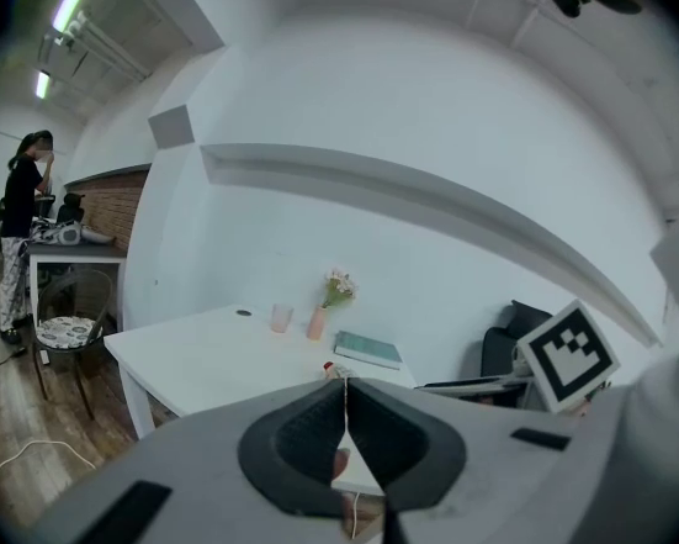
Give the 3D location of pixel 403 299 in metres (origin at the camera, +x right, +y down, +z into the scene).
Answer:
(0.271, 0.114, 0.755)

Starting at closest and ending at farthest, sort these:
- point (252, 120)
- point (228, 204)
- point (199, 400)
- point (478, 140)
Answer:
point (199, 400) < point (478, 140) < point (252, 120) < point (228, 204)

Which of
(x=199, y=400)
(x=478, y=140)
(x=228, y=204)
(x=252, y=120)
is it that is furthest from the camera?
(x=228, y=204)

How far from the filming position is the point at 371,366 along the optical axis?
57.6 centimetres

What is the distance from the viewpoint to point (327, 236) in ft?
2.623

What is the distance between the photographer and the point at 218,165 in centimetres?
88.7

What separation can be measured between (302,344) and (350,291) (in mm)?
259

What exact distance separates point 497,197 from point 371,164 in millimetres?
510

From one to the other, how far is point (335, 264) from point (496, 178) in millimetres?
756

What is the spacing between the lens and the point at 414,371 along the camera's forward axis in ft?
2.434

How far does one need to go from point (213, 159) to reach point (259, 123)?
0.387 meters

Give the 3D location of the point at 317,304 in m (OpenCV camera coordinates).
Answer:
(-0.097, 0.140, 0.800)

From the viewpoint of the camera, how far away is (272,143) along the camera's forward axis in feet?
2.214

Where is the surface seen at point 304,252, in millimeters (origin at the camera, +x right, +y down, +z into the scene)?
(-152, -88, 811)

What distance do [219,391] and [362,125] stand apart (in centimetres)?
93.9

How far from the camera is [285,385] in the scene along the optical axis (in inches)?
14.62

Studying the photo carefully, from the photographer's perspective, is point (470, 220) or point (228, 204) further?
point (228, 204)

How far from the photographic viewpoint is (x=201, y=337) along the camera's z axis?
43.9 centimetres

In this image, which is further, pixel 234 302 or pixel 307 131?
pixel 234 302

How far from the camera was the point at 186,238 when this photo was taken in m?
0.836

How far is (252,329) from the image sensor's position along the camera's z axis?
0.605 m

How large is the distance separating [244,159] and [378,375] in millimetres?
1172
